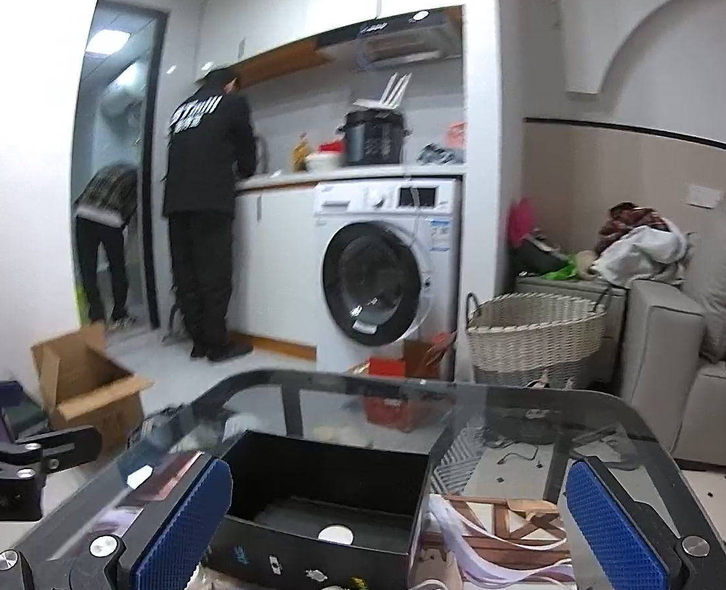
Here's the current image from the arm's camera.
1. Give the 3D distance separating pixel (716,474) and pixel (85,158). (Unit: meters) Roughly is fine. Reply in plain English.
Somewhere around 3.9 m.
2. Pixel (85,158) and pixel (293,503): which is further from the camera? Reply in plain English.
Pixel (85,158) lies farther out.
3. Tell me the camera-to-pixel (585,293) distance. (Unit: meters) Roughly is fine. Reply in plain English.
Somewhere near 1.3 m.
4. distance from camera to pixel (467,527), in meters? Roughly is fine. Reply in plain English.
Looks like 0.3 m.
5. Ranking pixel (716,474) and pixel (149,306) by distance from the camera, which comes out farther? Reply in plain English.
Pixel (149,306) is more distant.
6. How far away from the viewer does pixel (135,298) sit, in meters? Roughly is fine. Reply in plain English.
It's about 2.6 m away.
